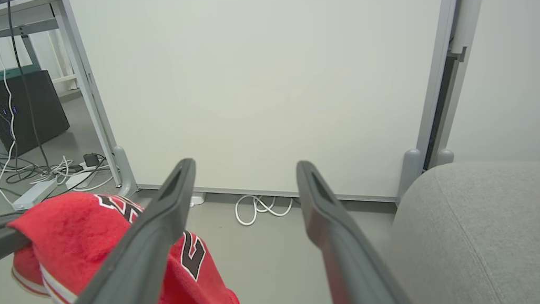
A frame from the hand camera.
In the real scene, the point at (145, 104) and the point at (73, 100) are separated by 105 inches, point to point.
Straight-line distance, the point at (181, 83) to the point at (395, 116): 24 inches.
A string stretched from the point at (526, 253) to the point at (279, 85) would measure 23 inches.
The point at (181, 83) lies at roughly 29 inches from the camera.
